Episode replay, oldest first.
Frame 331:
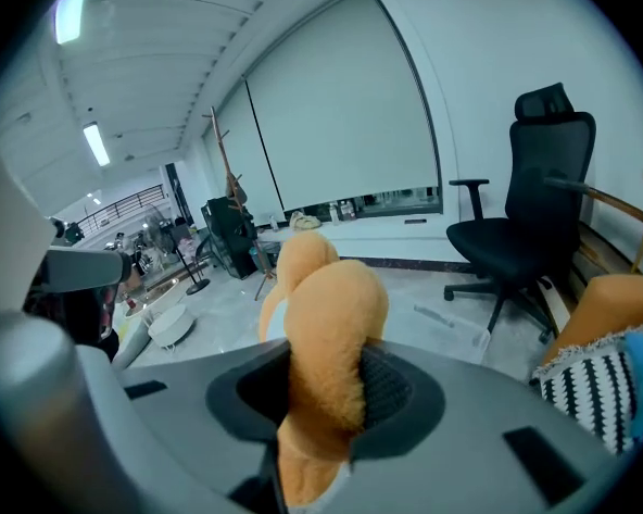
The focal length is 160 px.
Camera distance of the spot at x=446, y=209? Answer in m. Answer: 0.87 m
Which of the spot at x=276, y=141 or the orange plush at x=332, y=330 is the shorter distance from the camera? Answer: The orange plush at x=332, y=330
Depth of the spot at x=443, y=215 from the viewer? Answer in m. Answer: 0.99 m
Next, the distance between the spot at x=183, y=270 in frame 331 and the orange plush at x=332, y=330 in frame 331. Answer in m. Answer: 4.06 m
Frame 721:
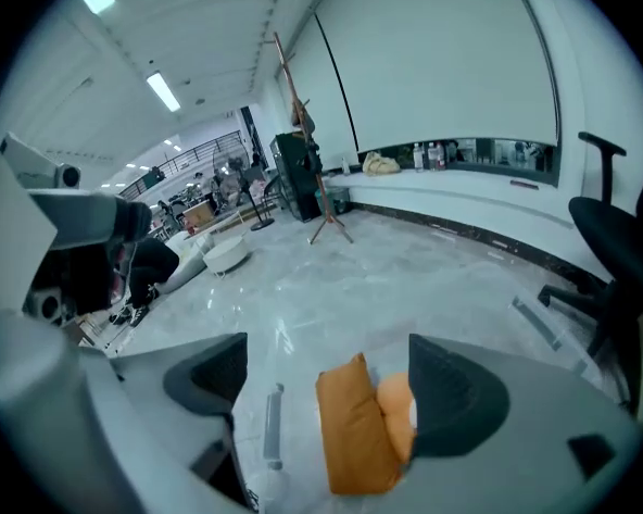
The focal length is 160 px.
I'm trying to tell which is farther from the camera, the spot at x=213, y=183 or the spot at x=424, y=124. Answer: The spot at x=213, y=183
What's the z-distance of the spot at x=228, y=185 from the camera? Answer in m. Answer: 4.11 m
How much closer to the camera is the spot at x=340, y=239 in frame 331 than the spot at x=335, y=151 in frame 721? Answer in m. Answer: 0.46 m
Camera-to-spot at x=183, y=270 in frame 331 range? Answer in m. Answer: 2.88 m
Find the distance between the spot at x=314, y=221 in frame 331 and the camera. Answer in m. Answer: 1.66 m
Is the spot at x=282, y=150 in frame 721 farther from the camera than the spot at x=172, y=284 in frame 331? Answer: No
